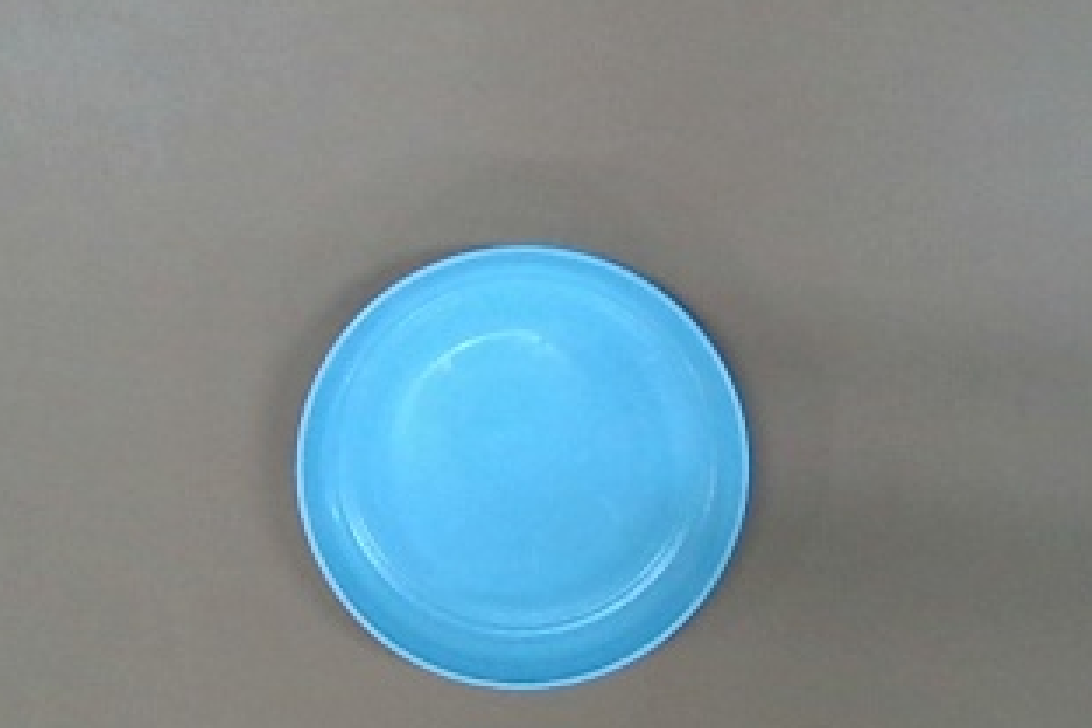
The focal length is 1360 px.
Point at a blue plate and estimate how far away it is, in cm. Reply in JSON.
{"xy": [523, 467], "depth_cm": 62.0}
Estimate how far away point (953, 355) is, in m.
0.621
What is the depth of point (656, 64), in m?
0.607
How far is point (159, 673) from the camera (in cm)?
63.6
